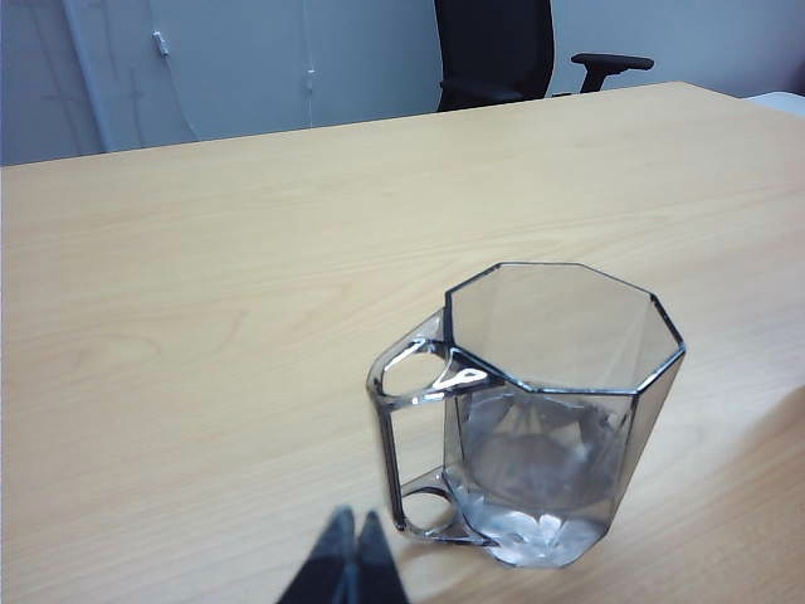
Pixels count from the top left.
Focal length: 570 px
hmm, the mug near x=562, y=355... left of my hand or right?
=> Right.
How far ahead of the fingertips is the mug near x=562, y=355, measured along the gripper's pointing direction?
=> Approx. 13.4 centimeters.
